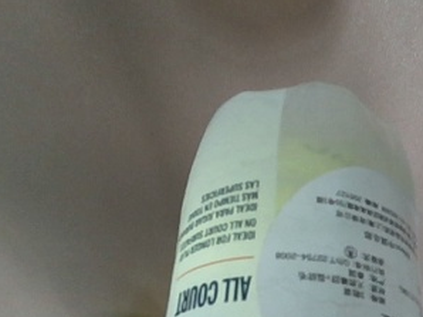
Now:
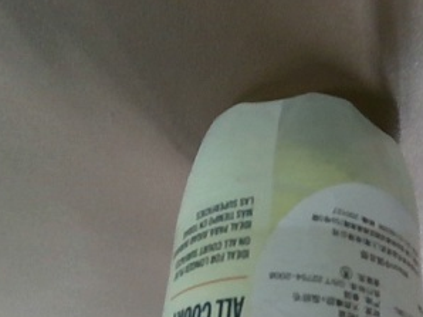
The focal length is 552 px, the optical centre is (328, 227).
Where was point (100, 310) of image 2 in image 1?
[108, 238]
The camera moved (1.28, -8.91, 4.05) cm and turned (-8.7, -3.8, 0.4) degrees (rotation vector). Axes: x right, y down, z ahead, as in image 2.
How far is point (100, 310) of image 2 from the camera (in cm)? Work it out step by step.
Same point in image 1: (108, 238)
Lens distortion: small
With the camera's turn undone = (108, 238) rotated by (8.7, 3.8, -0.4) degrees = (148, 156)
Parallax in y = 156 - 310 = -154 px
Pixels from centre = 156 - 227 = -71 px
Depth = (focal length * move down - pixels from centre * move ahead) / parallax = (552 * (-8.91) - (-71) * 4.05) / (-154) = (-4918.32 - (-287.55)) / (-154) = -4630.77 / (-154) = 30.1 cm
